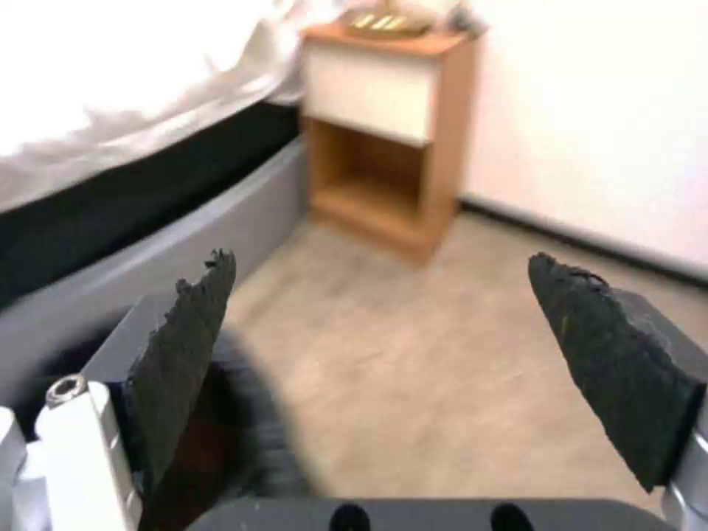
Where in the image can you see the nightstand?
[386, 133]

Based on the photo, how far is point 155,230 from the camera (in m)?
0.767

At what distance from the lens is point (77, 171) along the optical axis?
61.2cm

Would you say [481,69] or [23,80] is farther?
[481,69]

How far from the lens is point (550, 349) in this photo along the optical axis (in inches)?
32.07

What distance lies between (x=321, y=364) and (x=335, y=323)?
0.104 m

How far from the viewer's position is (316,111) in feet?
3.263

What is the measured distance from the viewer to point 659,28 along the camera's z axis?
2.672ft

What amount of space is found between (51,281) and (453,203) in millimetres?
998

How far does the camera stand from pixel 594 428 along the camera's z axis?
0.684m

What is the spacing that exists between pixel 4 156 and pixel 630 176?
1.305 meters

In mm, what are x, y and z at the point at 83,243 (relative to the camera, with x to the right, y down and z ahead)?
(-508, -33, 666)

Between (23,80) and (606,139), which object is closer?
(23,80)

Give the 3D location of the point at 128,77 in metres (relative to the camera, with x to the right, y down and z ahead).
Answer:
(-0.392, -0.247, 0.617)

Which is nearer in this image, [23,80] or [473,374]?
[23,80]

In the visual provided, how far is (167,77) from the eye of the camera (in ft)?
2.194

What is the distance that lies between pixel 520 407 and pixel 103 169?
2.821 ft

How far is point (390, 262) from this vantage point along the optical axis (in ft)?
3.368
